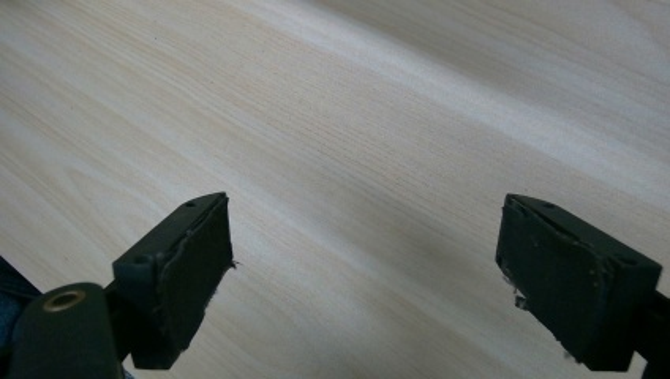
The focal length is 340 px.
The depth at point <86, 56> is 201 mm.
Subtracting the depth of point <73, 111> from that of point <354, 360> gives -49 mm.
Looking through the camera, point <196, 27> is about 185 mm away.
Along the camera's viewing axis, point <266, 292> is 162 mm out.
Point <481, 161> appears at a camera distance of 147 mm.
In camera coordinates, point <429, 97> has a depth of 155 mm.
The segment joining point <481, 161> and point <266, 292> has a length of 114 mm.
